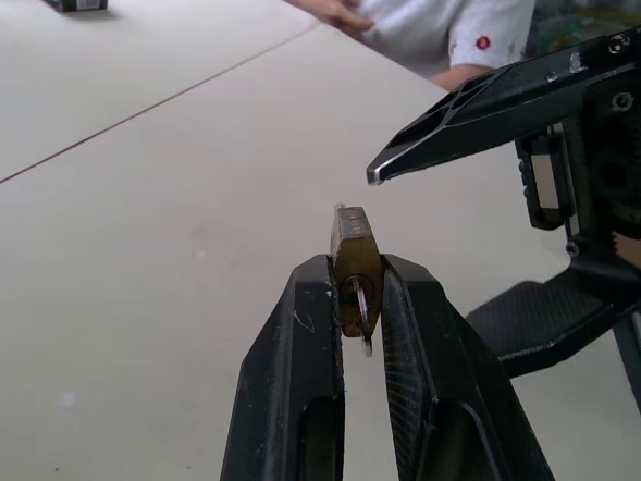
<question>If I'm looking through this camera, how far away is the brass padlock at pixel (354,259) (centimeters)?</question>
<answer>9.3 cm</answer>
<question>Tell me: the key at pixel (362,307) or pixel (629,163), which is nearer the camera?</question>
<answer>the key at pixel (362,307)</answer>
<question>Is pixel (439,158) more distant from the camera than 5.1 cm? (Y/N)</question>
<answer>Y</answer>
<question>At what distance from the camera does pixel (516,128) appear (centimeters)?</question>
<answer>11.0 cm</answer>
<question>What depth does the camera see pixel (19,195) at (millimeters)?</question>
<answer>206 mm</answer>
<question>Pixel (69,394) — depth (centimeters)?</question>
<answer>15.5 cm</answer>
